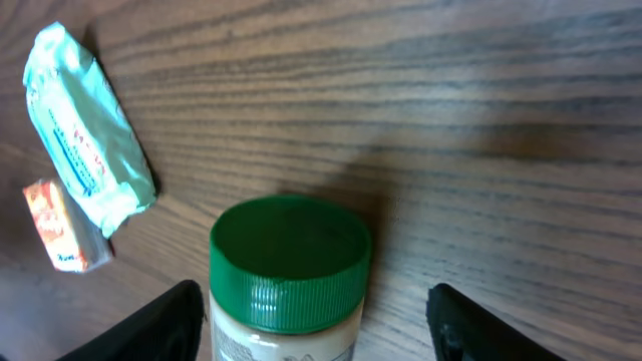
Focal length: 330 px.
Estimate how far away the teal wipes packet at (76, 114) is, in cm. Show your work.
True size ≈ 12.3 cm
Endpoints: (37, 35), (127, 216)
Size in pixels = sqrt((127 - 37)^2 + (216 - 35)^2) = 202 px
Depth = focal length * true size / size in pixels = 330 * 12.3 / 202 = 20.1 cm
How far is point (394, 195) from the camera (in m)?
0.145
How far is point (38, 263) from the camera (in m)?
0.363
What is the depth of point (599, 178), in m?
0.109
